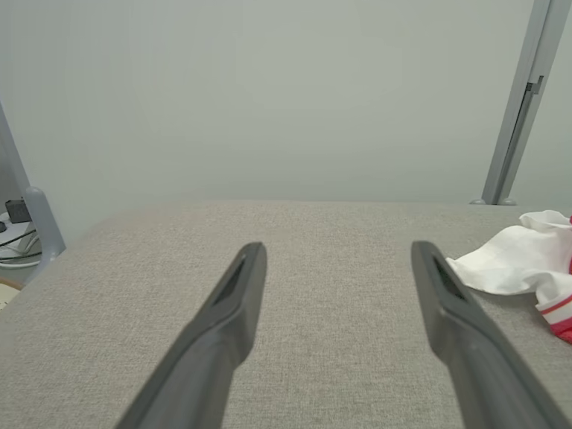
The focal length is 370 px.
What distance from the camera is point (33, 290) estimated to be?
0.376 metres

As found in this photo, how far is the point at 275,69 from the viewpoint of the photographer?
0.680m

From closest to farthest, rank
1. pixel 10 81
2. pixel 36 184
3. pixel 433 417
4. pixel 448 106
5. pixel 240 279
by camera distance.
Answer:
1. pixel 240 279
2. pixel 433 417
3. pixel 448 106
4. pixel 10 81
5. pixel 36 184

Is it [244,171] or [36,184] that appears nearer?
[244,171]

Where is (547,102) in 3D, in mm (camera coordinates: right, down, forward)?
(514, -225, 650)

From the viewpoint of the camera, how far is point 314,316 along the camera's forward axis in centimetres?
28.7

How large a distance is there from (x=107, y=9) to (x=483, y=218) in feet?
2.249

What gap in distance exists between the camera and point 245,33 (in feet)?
2.157

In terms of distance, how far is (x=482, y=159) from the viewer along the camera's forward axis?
0.715 meters

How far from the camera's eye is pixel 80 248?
0.434 m

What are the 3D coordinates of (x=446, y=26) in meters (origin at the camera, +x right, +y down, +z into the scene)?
(0.280, -0.332, 0.610)

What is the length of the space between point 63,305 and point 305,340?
0.213m

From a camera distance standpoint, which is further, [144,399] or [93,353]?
[93,353]

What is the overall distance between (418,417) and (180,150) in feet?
2.244

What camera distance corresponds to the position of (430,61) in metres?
0.639

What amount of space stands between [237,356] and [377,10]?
674 mm

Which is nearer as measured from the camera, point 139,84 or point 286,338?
point 286,338

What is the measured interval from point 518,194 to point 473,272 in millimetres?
585

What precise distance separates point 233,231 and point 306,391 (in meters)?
0.221

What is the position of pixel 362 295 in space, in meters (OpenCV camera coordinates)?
(0.065, 0.070, 0.305)

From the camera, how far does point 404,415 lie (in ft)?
0.691

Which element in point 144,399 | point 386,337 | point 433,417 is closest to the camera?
point 144,399

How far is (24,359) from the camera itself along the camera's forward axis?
28.6 centimetres
